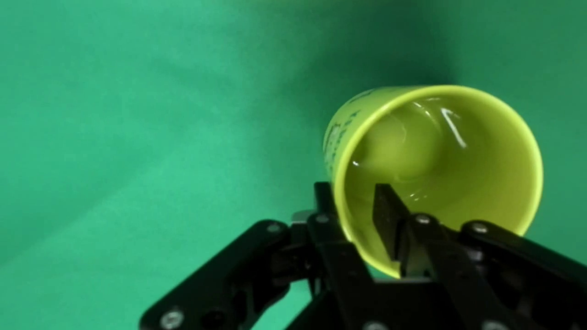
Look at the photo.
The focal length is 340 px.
How far is pixel <24, 302> beyond pixel <235, 34> as seen from the camera in inches? Use a full sentence.

Along the optical axis, pixel <24, 302> is offset behind pixel <235, 34> by 2.1 in.

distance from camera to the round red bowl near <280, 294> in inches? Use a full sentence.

The camera can't see the round red bowl from here.

Could you estimate how far the mug near <440, 155> is from the camera in inches? Use a full sentence.

From the lens, the mug near <440, 155> is about 8.8 in away.

